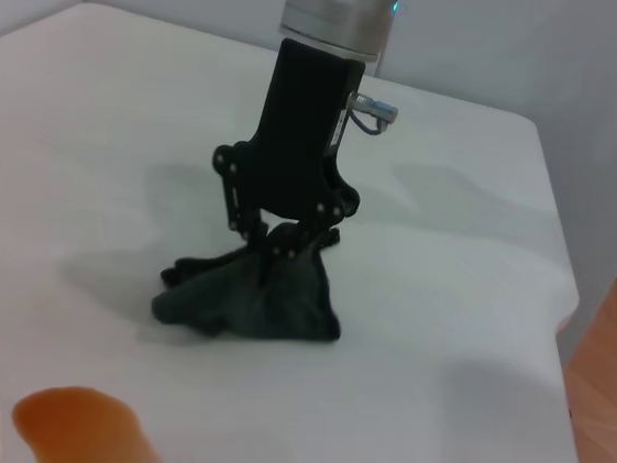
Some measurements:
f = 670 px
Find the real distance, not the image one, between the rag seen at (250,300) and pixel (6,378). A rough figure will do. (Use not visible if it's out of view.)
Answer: roughly 14 centimetres
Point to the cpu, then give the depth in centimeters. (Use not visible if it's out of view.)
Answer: not visible
